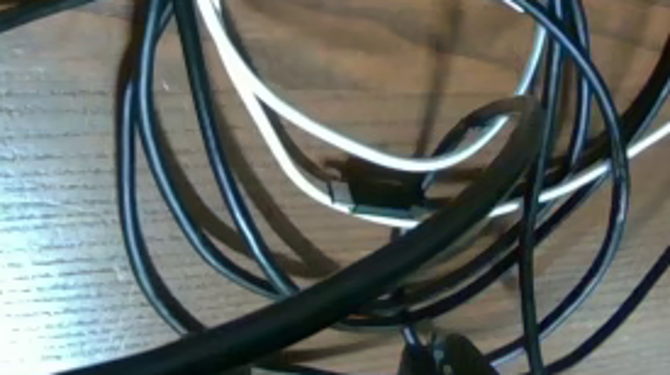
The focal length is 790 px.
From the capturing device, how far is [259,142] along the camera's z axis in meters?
0.21

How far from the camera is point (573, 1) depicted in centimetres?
23.3

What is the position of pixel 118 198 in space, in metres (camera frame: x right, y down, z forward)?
(-0.055, 0.002, 0.202)

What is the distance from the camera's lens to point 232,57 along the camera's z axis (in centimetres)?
18.3

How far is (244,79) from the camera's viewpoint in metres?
0.19

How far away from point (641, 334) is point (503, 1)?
0.18m

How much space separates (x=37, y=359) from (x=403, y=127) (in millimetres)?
118

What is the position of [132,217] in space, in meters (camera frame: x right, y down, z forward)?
(-0.051, 0.007, 0.201)

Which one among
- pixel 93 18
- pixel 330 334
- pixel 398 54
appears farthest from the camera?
pixel 330 334

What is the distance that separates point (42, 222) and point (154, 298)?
37mm

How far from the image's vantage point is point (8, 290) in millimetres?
199

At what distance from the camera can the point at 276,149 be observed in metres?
0.21

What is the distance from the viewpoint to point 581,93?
0.835ft

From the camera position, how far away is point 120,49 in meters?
0.18

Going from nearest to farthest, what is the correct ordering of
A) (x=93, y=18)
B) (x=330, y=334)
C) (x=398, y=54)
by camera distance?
(x=93, y=18) < (x=398, y=54) < (x=330, y=334)

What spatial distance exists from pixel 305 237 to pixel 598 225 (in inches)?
4.78

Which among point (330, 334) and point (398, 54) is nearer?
point (398, 54)

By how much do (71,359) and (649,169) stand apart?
0.21 meters

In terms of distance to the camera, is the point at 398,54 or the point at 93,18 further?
the point at 398,54

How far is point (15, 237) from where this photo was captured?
0.19m

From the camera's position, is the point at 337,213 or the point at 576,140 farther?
the point at 576,140

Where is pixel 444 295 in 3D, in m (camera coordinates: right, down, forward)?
(0.036, 0.035, 0.266)

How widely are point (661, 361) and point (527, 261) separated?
131 mm
